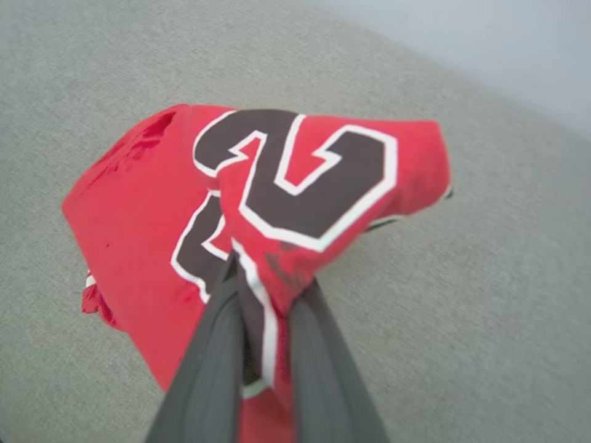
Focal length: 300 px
Query: Estimate how far from the lens the spot at (404, 293) is.
1: 222 millimetres
2: 46 millimetres
3: 489 millimetres
4: 101 millimetres
Result: 1
Query: If I'm looking through this camera, how far away is the spot at (548, 161)?
1: 135 millimetres
2: 293 millimetres
Result: 2
Query: Say how much deeper the spot at (278, 61) sits than the spot at (93, 421).
1: 35 millimetres
2: 117 millimetres
3: 64 millimetres
4: 19 millimetres
Result: 2
